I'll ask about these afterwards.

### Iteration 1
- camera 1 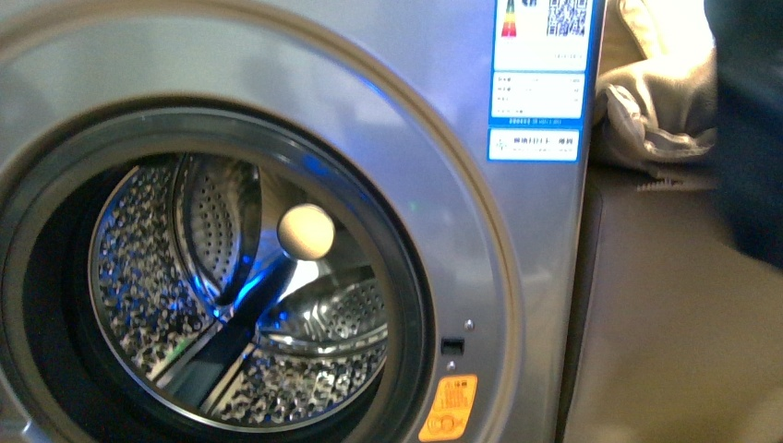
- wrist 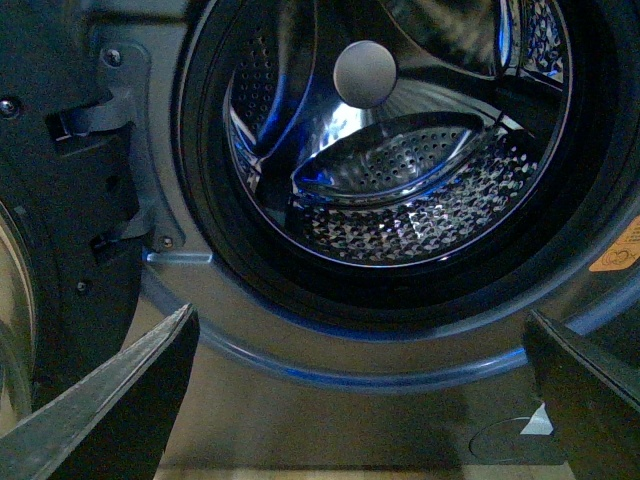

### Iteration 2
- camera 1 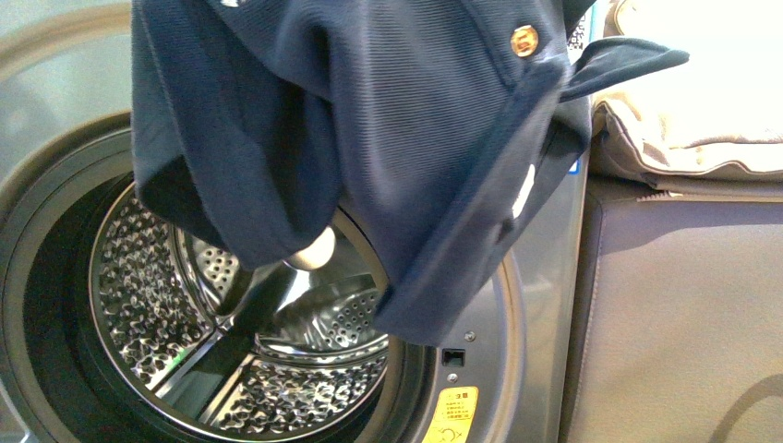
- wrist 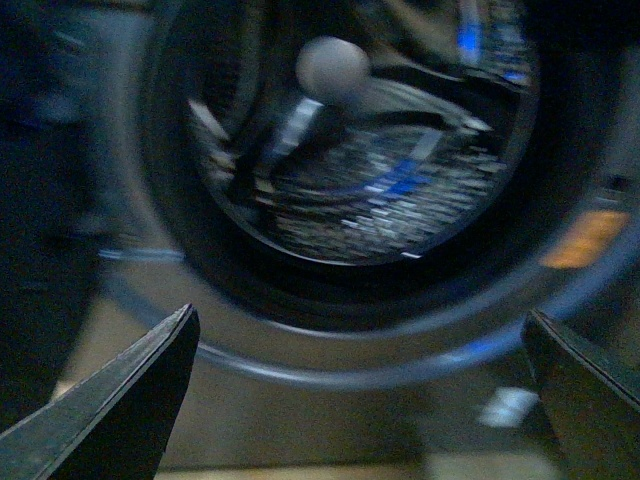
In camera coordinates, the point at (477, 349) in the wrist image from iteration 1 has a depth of 439 millimetres.
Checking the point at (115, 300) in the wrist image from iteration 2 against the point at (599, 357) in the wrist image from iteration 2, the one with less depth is the point at (599, 357) in the wrist image from iteration 2.
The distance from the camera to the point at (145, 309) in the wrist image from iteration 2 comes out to 378 millimetres.
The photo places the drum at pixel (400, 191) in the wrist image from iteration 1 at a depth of 760 millimetres.
